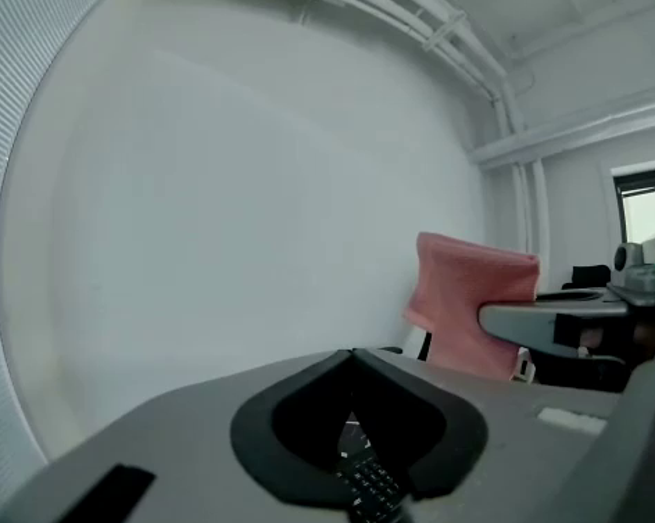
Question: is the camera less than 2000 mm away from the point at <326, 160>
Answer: yep

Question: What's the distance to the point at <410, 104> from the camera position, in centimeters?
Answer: 121.9 cm

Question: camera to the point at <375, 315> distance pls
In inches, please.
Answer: 43.7 in

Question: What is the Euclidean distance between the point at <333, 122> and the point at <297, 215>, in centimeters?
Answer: 57.3 cm

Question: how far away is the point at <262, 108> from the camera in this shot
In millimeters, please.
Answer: 861 mm

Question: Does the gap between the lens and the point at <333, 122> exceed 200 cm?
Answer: nope

